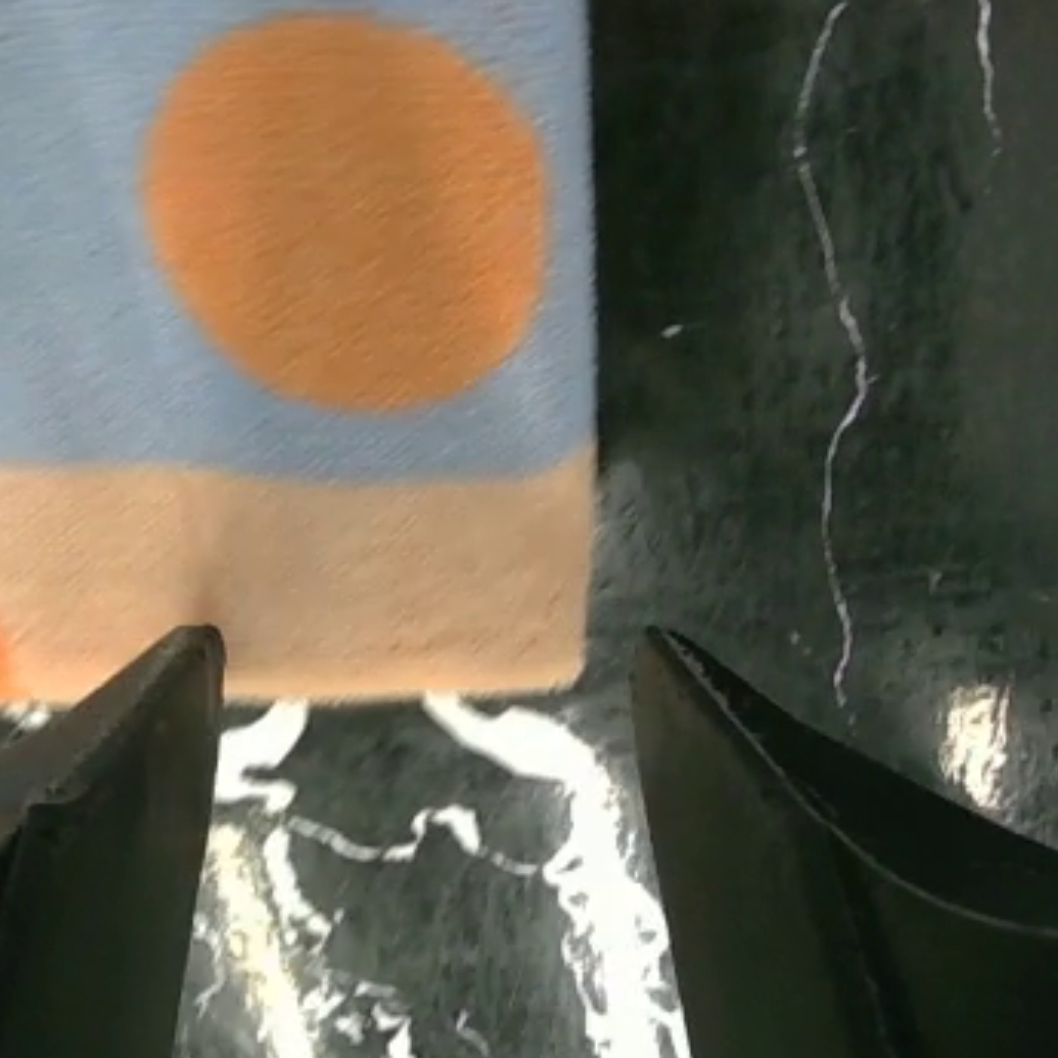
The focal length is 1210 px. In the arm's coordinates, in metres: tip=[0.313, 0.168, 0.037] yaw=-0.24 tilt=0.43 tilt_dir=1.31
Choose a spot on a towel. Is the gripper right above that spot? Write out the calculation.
Towel: at (19, 182)
Spot straight below the gripper: (424, 598)
Offset right in the image ≈ -0.043 m
Offset up in the image ≈ 0.057 m
Image right, in the arm's axes = (cos(yaw), sin(yaw)) = (cos(-0.24), sin(-0.24)) = (0.971, -0.238)
Image up, in the arm's axes = (-sin(yaw), cos(yaw)) = (0.238, 0.971)
Move = offset right * image right + offset up * image up = -0.043 * (0.971, -0.238) + 0.057 * (0.238, 0.971) = (-0.028, 0.066) m
Target = tip + move = (0.313, 0.168) + (-0.028, 0.066) = (0.285, 0.234) m
Length of the move = sqrt((-0.028)^2 + 0.066^2) = 0.072 m
Lined up (within 0.02 m)? 0.072 >= 0.02, so no
